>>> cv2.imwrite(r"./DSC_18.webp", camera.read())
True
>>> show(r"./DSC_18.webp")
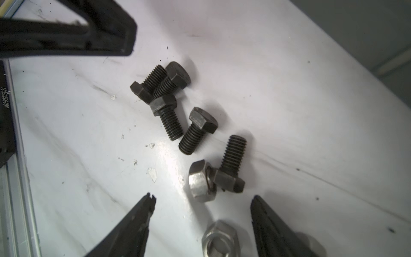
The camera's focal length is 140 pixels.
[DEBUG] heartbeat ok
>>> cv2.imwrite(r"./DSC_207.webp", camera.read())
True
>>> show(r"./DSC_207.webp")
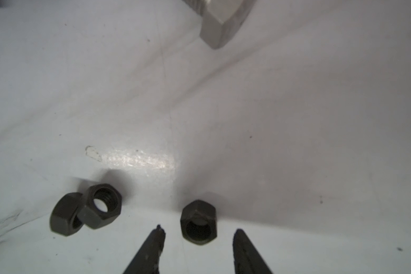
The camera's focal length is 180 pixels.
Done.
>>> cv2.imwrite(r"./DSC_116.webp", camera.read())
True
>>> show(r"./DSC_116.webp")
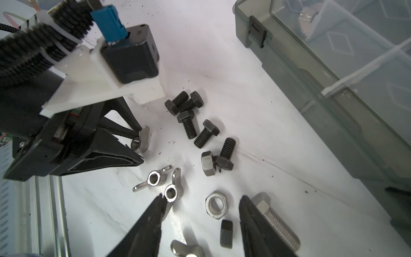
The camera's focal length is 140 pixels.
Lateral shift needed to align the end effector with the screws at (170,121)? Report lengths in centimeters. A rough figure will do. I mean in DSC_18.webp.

left 2

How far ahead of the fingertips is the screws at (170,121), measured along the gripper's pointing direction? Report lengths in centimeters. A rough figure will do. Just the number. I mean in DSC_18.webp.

4

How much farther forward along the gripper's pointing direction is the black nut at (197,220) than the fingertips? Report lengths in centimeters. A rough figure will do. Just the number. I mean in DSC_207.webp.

1

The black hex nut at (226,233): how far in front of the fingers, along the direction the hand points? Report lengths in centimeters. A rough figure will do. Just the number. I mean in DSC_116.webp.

2

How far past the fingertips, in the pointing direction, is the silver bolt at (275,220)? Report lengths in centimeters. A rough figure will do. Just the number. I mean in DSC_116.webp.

2

